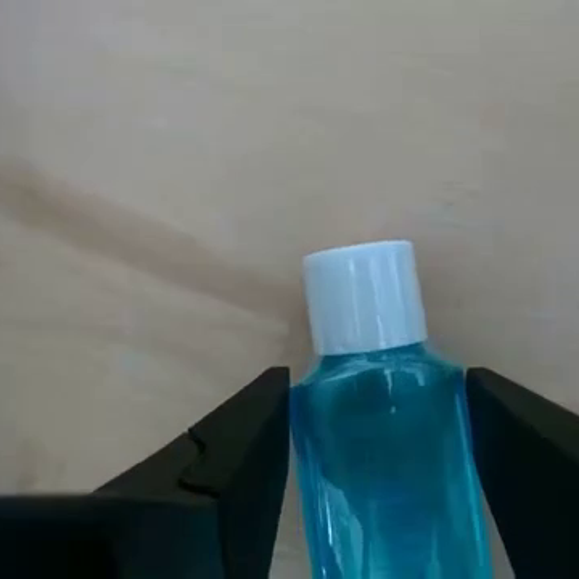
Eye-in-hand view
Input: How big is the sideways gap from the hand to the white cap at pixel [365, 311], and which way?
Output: The horizontal offset in the image from the tool tip to the white cap at pixel [365, 311] is 0.3cm left.
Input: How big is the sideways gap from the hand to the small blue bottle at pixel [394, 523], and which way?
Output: The side-to-side move that centers the gripper on the small blue bottle at pixel [394, 523] is 0.2cm right.
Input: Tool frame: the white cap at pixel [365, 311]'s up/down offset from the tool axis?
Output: Looking through the wrist camera, the vertical separation between the gripper's forward line and the white cap at pixel [365, 311] is 1.9cm up.
